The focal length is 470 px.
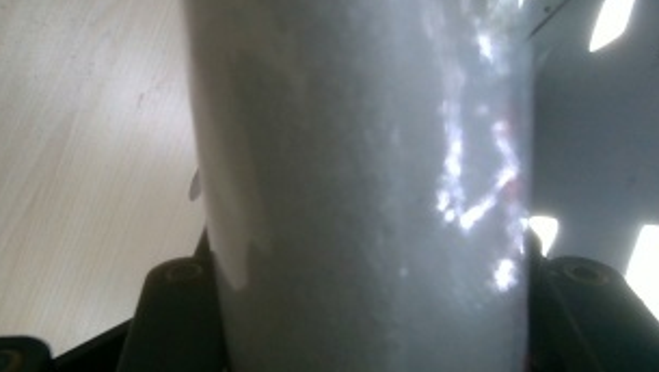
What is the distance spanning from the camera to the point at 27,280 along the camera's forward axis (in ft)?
0.968

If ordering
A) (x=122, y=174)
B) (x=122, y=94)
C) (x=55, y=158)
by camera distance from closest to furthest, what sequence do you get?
1. (x=55, y=158)
2. (x=122, y=94)
3. (x=122, y=174)

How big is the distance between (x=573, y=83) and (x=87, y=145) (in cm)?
236.1

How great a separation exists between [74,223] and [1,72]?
14.3 cm

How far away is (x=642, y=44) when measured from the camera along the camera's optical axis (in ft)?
6.288

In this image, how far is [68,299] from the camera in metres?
0.359

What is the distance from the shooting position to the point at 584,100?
2110mm

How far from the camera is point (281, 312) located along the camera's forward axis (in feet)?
0.199

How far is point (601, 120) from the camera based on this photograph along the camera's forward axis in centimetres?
198.6

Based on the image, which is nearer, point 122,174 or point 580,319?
point 580,319

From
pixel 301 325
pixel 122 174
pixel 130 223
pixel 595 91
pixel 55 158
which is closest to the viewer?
pixel 301 325

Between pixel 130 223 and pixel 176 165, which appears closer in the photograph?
pixel 130 223

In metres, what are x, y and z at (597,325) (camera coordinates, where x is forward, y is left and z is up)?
(0.066, -0.036, -0.019)

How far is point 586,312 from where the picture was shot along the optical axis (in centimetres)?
6.8

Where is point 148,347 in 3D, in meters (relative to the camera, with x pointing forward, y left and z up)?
(0.061, 0.024, -0.021)

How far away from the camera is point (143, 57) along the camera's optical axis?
1.084 feet

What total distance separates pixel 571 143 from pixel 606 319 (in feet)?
7.484

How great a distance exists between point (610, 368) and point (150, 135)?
0.385 meters

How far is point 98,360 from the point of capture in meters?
0.068

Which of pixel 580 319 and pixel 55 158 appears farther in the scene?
pixel 55 158

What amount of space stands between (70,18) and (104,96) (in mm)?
69

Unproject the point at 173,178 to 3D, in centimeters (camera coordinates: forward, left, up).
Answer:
(48.1, 16.1, 0.8)

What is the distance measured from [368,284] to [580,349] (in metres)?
0.029
